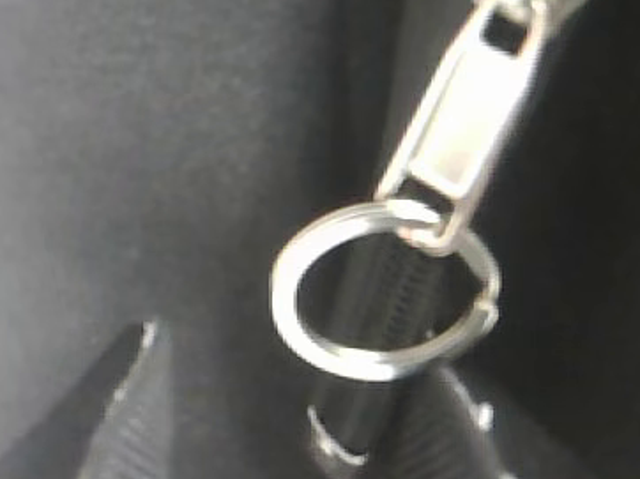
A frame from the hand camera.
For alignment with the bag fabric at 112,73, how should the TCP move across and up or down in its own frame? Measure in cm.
2.4cm left, then 4.2cm up
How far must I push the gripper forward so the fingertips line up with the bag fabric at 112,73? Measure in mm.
11mm
